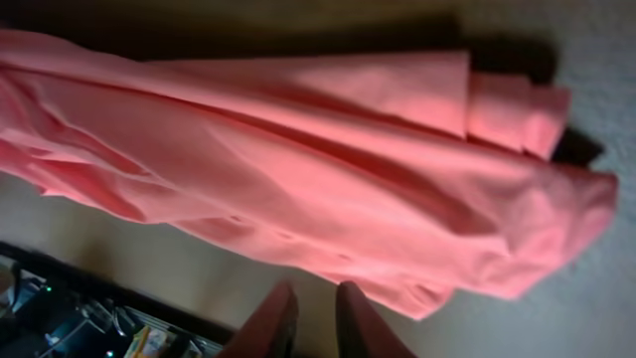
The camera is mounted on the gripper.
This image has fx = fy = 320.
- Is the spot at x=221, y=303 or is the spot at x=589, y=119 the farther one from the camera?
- The spot at x=221, y=303
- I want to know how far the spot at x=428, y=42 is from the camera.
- 116 mm
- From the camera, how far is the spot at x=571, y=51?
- 103 mm
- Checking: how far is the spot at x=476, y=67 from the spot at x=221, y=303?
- 361 mm
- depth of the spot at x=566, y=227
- 115 mm
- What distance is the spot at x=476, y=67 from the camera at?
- 117 mm
